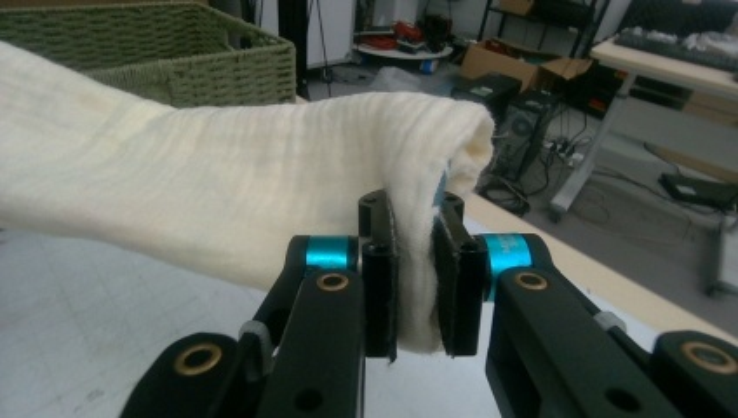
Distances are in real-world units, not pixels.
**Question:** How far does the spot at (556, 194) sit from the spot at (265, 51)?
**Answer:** 1.61 m

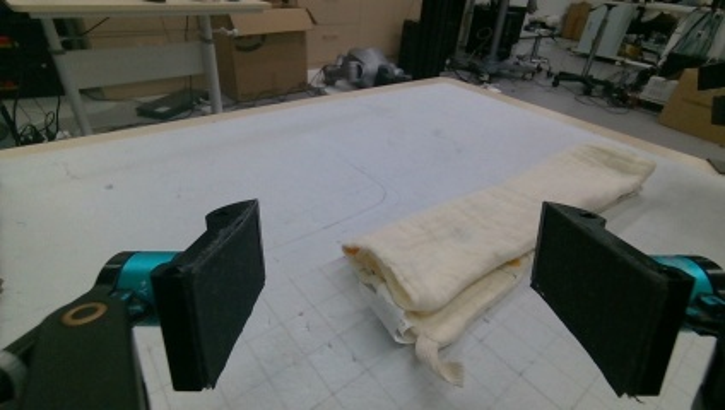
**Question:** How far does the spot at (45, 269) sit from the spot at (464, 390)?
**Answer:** 0.24 m

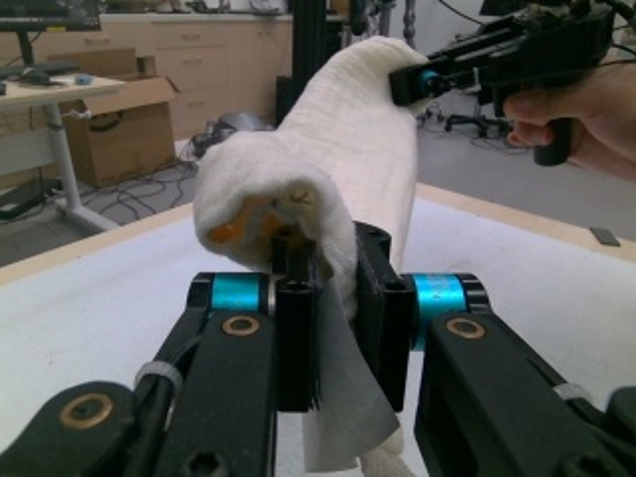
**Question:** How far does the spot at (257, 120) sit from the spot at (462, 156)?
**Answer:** 1.45 m

